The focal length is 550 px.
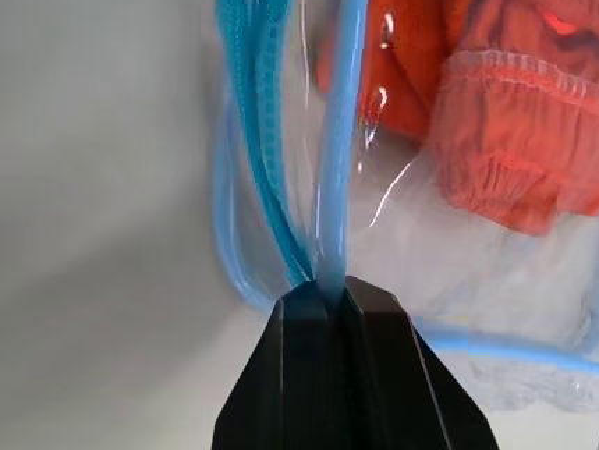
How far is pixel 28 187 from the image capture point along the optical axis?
9.1cm

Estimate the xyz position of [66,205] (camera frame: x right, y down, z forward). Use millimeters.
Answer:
(-41, -3, 95)

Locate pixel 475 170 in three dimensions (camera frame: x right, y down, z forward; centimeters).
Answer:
(4.0, -1.2, 12.6)

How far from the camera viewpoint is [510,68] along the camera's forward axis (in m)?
0.125

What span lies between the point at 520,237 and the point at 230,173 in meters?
0.094

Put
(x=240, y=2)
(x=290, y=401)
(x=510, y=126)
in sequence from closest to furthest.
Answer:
(x=290, y=401) → (x=240, y=2) → (x=510, y=126)

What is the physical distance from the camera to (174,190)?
107 millimetres

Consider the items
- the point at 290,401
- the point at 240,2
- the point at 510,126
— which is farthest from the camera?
the point at 510,126

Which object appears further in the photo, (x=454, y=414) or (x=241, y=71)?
(x=241, y=71)

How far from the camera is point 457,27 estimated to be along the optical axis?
4.89 inches

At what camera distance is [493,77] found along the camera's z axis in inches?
4.83

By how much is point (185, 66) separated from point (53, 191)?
0.034 meters

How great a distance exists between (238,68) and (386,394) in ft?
0.186

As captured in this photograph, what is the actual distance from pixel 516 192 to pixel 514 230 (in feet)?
0.053

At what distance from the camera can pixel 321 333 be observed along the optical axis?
7.1cm

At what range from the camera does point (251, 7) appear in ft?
0.294

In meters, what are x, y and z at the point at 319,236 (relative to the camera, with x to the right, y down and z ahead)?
(0.003, 0.002, 0.091)

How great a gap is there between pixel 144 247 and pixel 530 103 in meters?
0.091

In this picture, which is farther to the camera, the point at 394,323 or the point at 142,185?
the point at 142,185

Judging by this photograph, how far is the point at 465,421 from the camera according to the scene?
6.3 cm

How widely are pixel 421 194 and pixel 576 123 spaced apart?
4.0 centimetres

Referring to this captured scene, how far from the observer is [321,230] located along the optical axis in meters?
0.091
